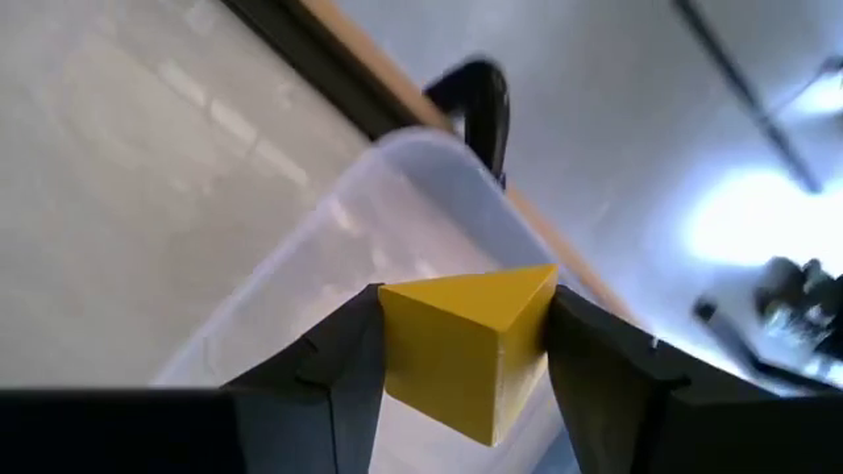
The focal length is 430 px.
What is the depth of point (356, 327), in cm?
8.0
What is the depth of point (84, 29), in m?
0.179
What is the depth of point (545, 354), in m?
0.101
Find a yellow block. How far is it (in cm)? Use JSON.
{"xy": [466, 317], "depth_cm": 8.4}
